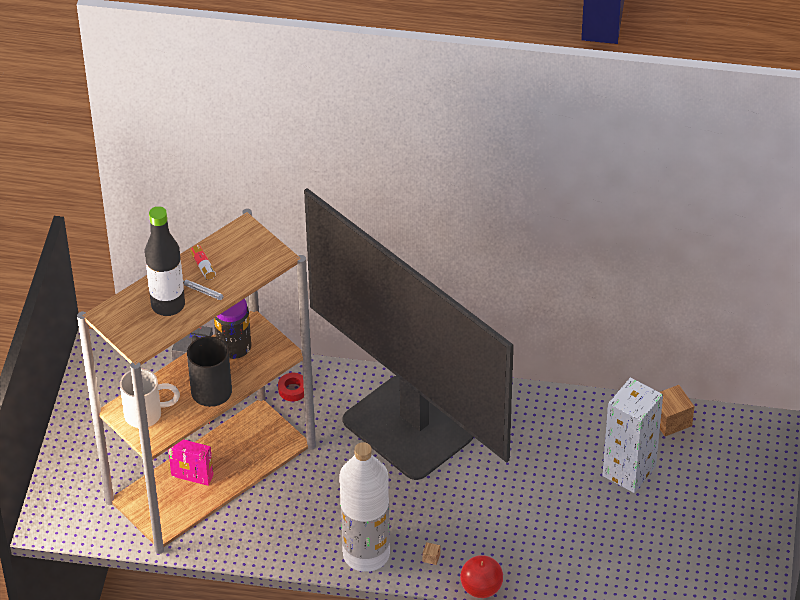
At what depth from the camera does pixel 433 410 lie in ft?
17.103

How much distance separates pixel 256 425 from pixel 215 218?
0.547m

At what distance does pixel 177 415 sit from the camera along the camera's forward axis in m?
4.872

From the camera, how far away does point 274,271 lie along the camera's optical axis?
474.8 centimetres

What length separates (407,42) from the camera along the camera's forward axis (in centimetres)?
508.2

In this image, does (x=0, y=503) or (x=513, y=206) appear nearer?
(x=0, y=503)

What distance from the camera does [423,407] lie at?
5.135 m

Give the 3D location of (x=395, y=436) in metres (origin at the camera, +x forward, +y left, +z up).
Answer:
(5.171, 0.009, -0.263)

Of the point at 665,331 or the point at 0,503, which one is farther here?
the point at 665,331

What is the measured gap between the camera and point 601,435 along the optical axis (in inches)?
203.96

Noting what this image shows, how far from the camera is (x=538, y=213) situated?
5.375 metres

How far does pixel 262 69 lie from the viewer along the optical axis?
17.047ft

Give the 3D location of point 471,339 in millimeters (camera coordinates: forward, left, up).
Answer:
(4804, -128, -71)

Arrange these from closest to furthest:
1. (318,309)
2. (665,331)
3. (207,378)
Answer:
(207,378) < (318,309) < (665,331)

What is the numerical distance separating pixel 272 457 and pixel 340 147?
0.644 meters

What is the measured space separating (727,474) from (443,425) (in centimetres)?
55.3

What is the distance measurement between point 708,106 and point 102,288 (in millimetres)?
1932
